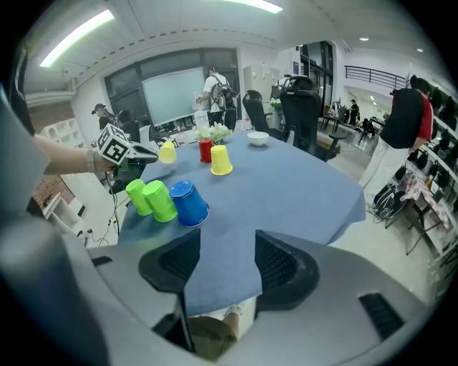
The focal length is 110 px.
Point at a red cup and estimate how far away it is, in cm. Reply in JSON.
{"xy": [205, 145], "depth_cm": 39.0}
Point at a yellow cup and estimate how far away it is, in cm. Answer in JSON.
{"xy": [222, 166], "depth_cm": 33.7}
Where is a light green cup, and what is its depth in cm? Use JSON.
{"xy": [134, 189], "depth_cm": 21.2}
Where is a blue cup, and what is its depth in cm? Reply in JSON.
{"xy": [191, 207], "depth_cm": 19.9}
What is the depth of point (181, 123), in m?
2.805
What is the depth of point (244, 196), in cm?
26.4
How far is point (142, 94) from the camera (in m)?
1.880
